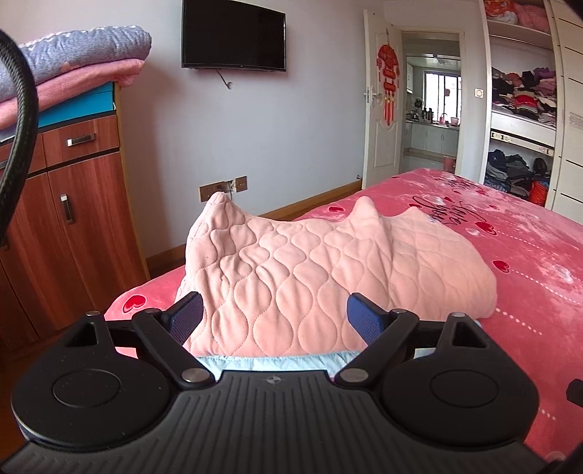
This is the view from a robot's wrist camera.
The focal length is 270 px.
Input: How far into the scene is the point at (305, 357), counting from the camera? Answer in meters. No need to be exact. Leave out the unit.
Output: 0.29
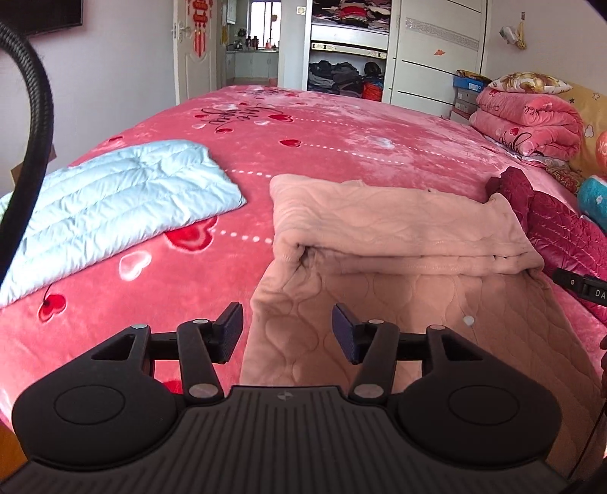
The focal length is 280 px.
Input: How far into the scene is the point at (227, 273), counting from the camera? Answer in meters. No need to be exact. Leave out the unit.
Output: 0.27
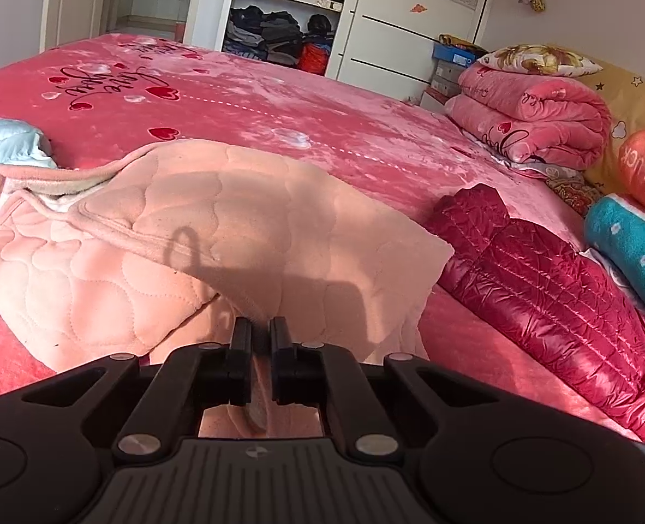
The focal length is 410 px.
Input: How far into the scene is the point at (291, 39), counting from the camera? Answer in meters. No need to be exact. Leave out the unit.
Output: 2.23
